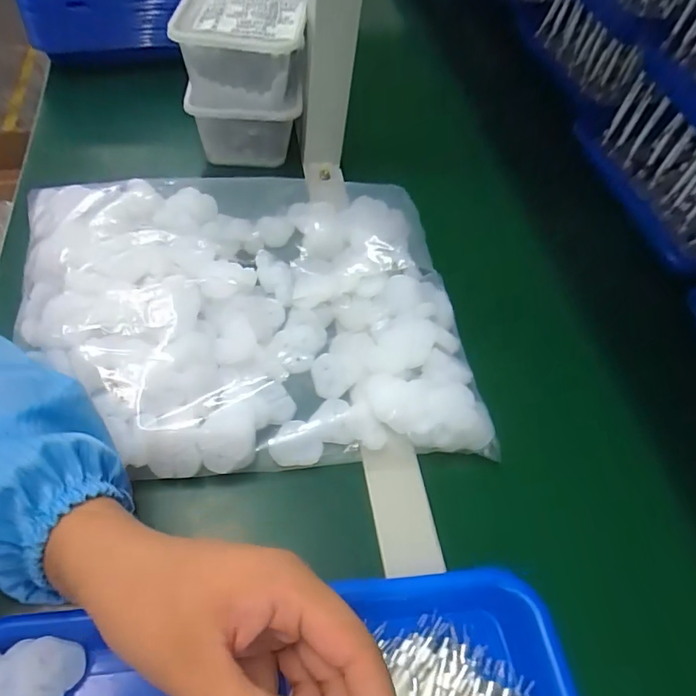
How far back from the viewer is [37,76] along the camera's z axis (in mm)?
1652

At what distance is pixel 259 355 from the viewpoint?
1.219 ft

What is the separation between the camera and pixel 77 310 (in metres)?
0.32

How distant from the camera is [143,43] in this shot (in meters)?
0.62

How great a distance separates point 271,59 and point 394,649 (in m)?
0.48

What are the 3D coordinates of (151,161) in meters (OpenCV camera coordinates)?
(-0.238, -0.211, 0.584)

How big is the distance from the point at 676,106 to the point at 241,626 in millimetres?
640

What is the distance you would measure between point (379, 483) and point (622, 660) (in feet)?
2.05

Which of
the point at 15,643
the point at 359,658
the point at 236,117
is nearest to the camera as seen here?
the point at 359,658

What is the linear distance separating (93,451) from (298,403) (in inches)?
6.57

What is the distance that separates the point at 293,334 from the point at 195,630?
0.829ft

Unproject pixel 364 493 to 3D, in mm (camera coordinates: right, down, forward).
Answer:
(8, 108, 346)

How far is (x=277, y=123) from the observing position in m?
0.51

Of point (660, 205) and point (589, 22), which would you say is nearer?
point (660, 205)

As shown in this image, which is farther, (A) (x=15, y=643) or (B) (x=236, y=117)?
(B) (x=236, y=117)

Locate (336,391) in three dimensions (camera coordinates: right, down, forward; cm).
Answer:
(-1.4, 3.8, 37.7)

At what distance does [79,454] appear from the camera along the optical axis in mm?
219

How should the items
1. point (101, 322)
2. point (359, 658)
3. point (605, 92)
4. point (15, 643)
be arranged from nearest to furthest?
point (359, 658)
point (15, 643)
point (101, 322)
point (605, 92)

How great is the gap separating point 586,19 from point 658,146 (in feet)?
0.80

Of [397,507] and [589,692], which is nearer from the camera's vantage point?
[397,507]

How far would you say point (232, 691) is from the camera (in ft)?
0.52

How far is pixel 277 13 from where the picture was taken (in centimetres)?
51.0

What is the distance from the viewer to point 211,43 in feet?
1.46
